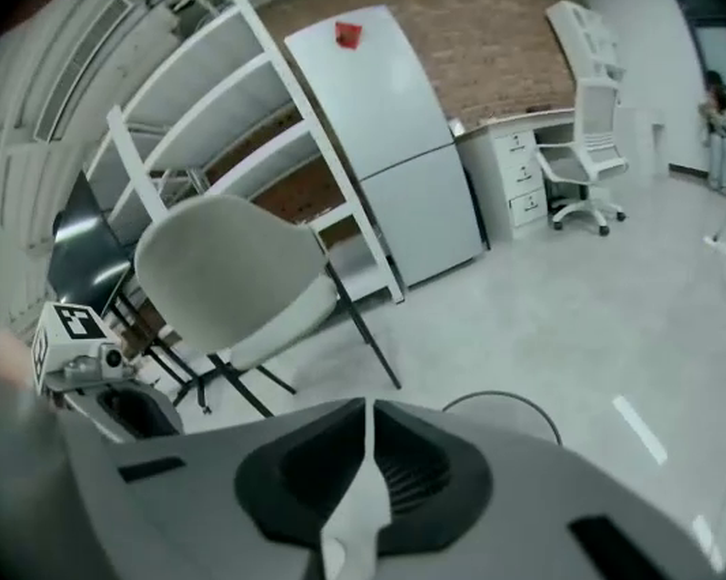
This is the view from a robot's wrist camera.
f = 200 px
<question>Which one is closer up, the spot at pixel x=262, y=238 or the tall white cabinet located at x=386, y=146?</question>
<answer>the spot at pixel x=262, y=238</answer>
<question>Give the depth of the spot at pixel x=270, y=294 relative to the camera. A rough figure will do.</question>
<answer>around 39 cm</answer>
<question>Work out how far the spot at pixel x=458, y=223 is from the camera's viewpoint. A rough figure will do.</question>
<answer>around 100 cm</answer>
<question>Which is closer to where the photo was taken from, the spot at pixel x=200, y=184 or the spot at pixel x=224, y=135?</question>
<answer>the spot at pixel x=224, y=135</answer>
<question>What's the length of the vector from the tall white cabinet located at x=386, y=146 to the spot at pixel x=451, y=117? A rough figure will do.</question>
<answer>around 91 cm</answer>
